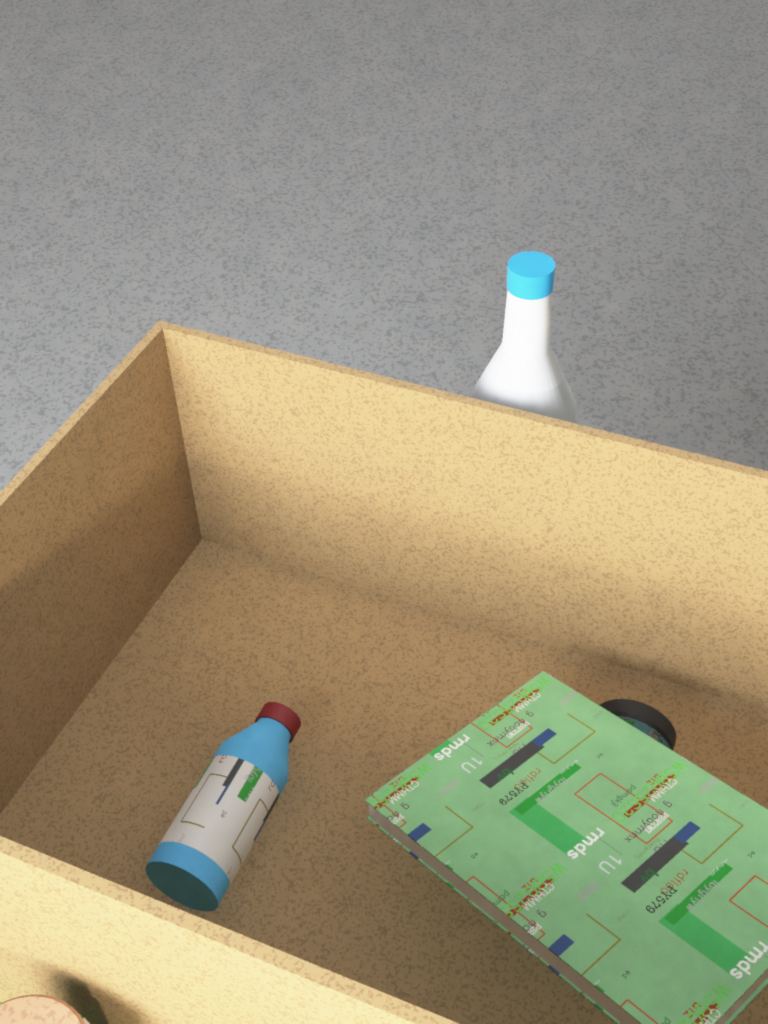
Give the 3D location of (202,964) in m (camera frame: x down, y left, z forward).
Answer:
(0.212, 0.085, 0.581)

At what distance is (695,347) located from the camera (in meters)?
2.38

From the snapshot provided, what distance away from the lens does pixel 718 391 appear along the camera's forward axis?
2283 millimetres

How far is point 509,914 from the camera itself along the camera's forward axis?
0.69m

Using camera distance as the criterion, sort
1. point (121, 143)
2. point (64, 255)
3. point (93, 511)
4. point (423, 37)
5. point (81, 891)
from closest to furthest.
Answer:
point (81, 891) < point (93, 511) < point (64, 255) < point (121, 143) < point (423, 37)

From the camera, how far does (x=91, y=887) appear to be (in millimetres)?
576

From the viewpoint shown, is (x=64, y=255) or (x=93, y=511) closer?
(x=93, y=511)

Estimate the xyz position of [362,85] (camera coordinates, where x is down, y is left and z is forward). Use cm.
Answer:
(-110.1, 5.5, 319.7)

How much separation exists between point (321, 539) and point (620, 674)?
252mm

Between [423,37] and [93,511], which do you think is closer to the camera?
[93,511]

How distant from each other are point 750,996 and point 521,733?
21.6 cm

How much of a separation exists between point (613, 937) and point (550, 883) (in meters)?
0.05

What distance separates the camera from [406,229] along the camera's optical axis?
8.868ft

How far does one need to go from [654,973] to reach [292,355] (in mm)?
457

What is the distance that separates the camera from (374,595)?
0.99 meters

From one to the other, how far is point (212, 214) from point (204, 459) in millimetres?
1922

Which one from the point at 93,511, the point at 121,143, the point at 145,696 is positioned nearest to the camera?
the point at 93,511

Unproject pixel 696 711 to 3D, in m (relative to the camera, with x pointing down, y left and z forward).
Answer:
(0.145, -0.227, 0.901)

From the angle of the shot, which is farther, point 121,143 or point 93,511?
point 121,143

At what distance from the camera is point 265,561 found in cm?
101.8

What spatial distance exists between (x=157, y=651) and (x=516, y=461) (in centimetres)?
32.2

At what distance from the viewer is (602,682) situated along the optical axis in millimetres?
922

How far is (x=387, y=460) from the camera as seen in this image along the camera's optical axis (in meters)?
0.88
